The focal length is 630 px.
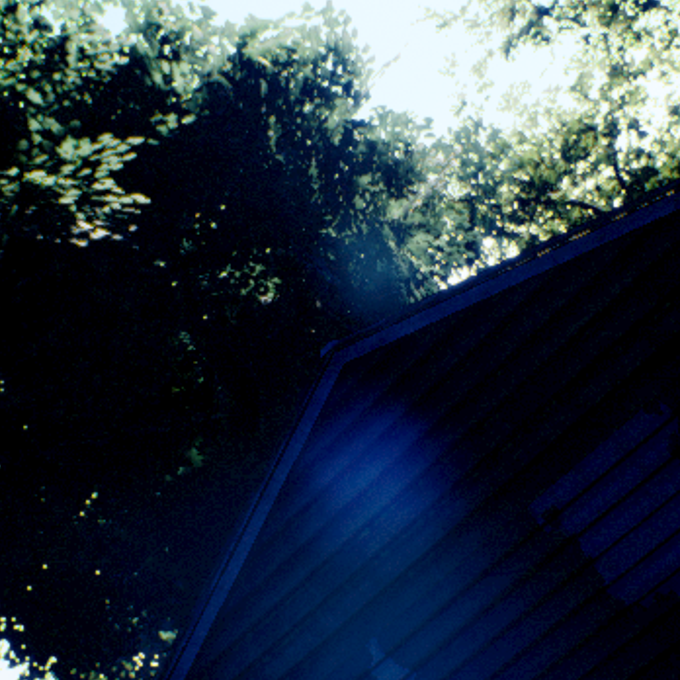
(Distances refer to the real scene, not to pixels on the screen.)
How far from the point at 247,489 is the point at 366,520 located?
649 inches

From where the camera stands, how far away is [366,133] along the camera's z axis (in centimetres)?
1915

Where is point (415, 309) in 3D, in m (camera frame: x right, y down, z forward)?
(0.67, -0.27, 5.48)

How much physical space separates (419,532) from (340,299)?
22.2 m

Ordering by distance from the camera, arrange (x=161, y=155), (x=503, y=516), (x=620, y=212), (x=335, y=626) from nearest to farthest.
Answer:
(x=620, y=212) → (x=503, y=516) → (x=335, y=626) → (x=161, y=155)

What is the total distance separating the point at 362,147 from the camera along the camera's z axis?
18957 millimetres

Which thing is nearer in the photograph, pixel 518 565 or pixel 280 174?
pixel 518 565

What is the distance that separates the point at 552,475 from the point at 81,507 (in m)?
21.0

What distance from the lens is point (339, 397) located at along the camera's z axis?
6321 millimetres

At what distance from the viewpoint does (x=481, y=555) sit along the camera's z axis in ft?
18.6

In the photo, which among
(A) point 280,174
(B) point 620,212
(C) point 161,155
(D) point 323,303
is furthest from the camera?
(D) point 323,303

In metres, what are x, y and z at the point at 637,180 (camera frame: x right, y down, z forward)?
(17.87, -9.53, 36.68)

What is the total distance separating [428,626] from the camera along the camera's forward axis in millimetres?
5805

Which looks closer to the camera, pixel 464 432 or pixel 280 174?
pixel 464 432

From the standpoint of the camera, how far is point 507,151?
90.2 feet

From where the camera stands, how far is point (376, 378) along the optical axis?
20.3 ft

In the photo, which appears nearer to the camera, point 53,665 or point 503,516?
point 503,516

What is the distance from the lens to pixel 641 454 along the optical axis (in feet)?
17.3

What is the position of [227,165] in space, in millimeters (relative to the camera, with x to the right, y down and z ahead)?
(-3292, -5195, 18971)

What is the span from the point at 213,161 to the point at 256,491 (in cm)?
1356

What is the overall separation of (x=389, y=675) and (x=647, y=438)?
10.8 feet

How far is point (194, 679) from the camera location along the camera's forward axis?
665cm

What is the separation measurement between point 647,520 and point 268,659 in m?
3.96
